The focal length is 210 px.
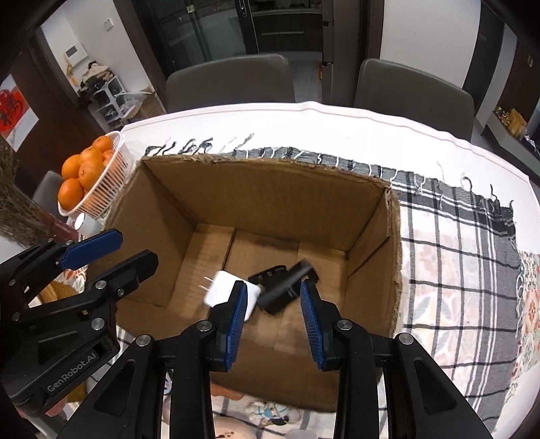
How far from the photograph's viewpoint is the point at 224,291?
0.228 metres

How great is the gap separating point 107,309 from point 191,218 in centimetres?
21.8

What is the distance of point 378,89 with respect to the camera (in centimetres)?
37.1

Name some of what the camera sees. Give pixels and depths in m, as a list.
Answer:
- white plug charger [221, 287]: 0.231 m
- black clip-like gadget [283, 287]: 0.223 m
- open cardboard box [263, 188]: 0.173 m

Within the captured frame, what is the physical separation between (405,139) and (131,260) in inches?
18.80

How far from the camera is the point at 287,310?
23.3cm

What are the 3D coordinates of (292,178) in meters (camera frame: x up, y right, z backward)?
(0.040, 0.014, -0.148)

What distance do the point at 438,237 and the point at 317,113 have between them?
340 millimetres

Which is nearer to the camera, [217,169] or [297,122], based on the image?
[217,169]

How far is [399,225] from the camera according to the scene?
0.113 m

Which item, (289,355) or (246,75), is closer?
(289,355)

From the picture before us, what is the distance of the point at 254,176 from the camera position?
0.159 meters

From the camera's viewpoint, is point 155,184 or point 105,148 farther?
point 105,148

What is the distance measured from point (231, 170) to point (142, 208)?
0.112 meters

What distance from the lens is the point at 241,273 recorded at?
26.1 centimetres

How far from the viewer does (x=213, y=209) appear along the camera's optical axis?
0.240 meters

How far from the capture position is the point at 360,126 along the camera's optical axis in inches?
14.23

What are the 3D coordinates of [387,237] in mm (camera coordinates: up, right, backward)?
(-3, 75, -123)
